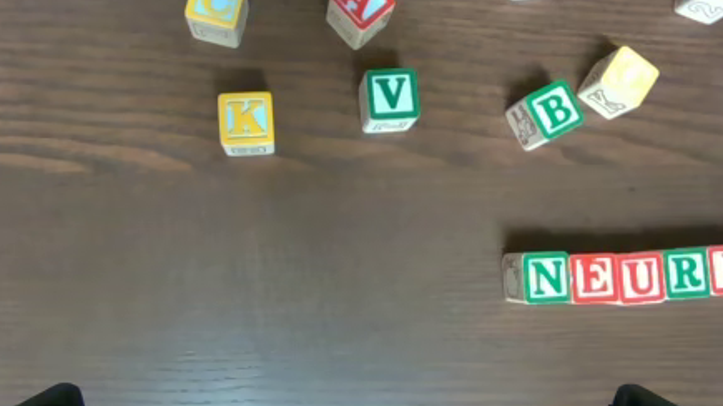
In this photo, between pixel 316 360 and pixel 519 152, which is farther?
pixel 519 152

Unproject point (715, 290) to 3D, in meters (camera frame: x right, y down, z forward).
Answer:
(0.219, 0.054, 0.338)

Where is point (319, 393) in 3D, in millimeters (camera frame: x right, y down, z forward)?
(-26, 116, 324)

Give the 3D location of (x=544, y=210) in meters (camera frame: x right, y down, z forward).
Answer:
(0.120, 0.005, 0.359)

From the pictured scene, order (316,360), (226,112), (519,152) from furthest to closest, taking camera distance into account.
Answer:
(519,152)
(316,360)
(226,112)

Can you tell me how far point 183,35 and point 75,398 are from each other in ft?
0.952

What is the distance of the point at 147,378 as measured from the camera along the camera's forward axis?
0.310 m

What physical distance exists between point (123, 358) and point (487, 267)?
231mm

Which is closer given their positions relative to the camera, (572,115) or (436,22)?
(572,115)

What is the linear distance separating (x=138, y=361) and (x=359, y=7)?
0.812ft

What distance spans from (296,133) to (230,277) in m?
0.098

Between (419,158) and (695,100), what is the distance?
0.665 ft

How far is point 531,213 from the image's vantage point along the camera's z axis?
1.172ft

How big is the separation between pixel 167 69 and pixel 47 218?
0.379 feet

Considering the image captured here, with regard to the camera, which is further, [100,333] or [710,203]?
[710,203]

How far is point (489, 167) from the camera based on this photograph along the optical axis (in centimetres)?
35.7

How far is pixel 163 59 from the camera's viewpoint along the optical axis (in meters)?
0.334

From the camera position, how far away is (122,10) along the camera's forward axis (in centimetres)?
33.4

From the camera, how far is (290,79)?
34.4 cm

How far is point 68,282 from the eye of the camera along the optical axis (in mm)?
310

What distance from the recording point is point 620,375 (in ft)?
1.160

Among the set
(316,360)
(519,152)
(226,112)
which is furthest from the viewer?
(519,152)

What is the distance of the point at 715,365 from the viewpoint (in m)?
0.364
